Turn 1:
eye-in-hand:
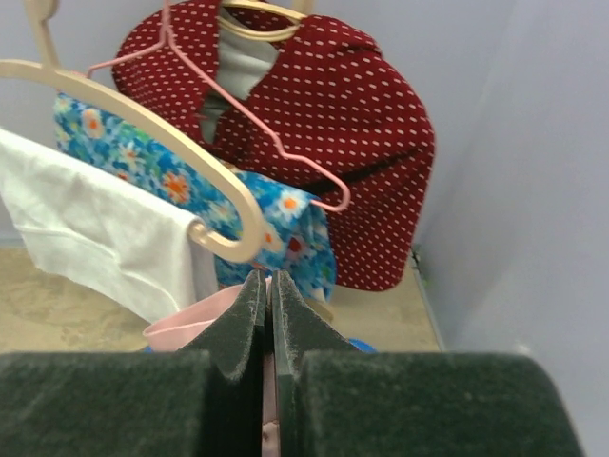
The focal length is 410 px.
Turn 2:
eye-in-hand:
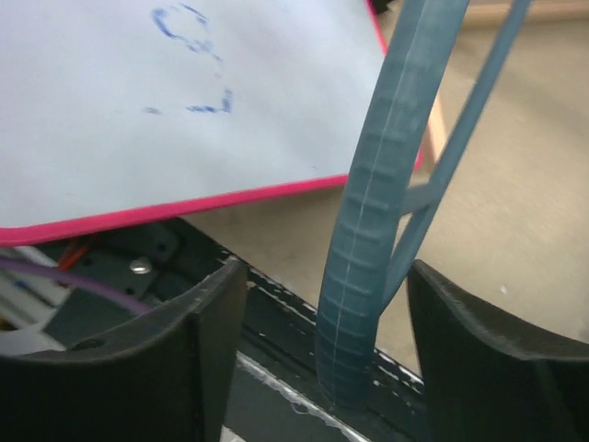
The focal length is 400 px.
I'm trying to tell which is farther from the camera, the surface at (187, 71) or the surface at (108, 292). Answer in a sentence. Of the surface at (187, 71) and the surface at (108, 292), the more remote from the camera is the surface at (108, 292).
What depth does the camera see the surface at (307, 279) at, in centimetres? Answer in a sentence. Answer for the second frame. The depth of the surface at (307, 279) is 32.3 centimeters.
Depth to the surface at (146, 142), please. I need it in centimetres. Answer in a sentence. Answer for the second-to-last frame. The surface at (146, 142) is at a depth of 45.1 centimeters.
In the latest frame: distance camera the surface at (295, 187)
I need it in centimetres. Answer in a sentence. Relative to the camera, the surface at (295, 187) sits at a depth of 22.5 centimeters.
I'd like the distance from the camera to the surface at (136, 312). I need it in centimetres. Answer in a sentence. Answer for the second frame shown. Looking through the camera, the surface at (136, 312) is about 31.0 centimeters away.
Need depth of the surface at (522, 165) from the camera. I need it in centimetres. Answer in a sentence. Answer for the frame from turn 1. The surface at (522, 165) is at a depth of 58.2 centimeters.
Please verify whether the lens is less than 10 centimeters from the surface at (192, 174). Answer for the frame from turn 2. No.
